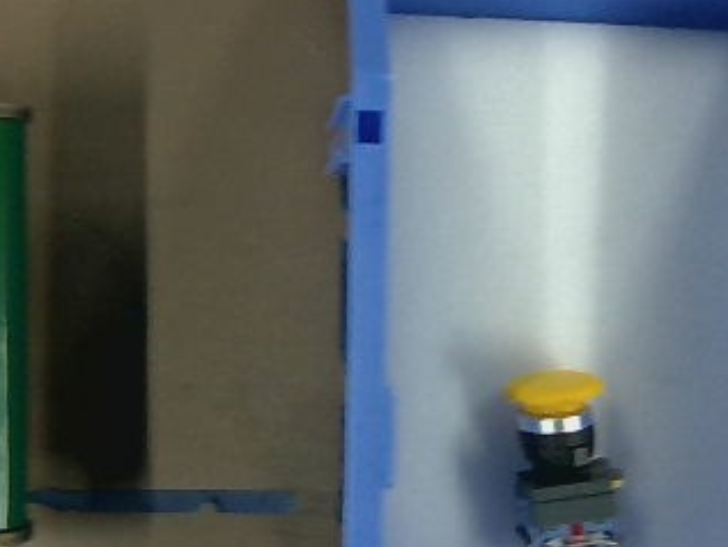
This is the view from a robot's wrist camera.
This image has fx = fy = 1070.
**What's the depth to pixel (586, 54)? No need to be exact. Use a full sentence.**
The z-distance from the camera to pixel (586, 54) is 0.44 m.

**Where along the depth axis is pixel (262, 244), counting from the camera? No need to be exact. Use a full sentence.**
In this image, the depth of pixel (262, 244) is roughly 0.46 m.

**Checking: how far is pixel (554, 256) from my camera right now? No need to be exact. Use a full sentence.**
Pixel (554, 256) is at a depth of 0.44 m.

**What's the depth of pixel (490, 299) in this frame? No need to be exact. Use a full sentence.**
In this image, the depth of pixel (490, 299) is roughly 0.44 m.

